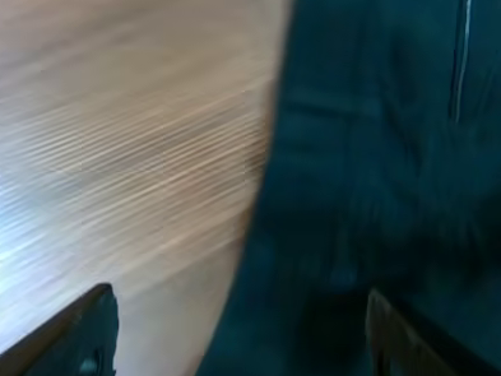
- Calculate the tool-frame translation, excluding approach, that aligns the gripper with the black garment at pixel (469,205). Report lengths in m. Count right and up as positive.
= (0.115, -0.042)
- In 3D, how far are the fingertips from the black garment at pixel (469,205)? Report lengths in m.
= 0.163
